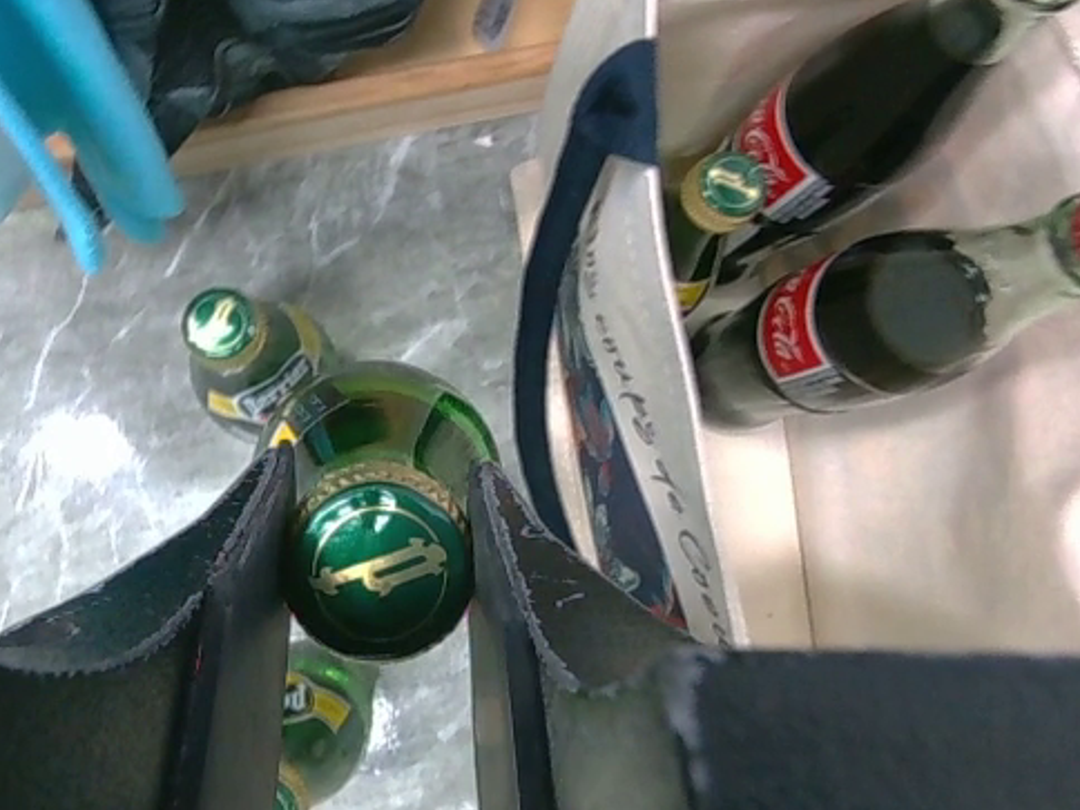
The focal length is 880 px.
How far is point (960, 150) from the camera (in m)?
0.342
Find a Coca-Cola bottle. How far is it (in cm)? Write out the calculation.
Pixel: (898, 313)
Endpoints: (906, 231), (944, 382)
Size in pixels = √((944 - 906)² + (382 - 231)²) = 156 px
Real size ≈ 5.4 cm
Depth = focal length × real size / size in pixels = 880 × 5.4 / 156 = 30.5 cm
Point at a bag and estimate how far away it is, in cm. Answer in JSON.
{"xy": [951, 518], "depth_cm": 37.1}
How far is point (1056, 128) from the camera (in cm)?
29.2
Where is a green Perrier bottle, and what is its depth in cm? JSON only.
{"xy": [375, 570], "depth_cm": 9.5}
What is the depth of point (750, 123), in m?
0.363
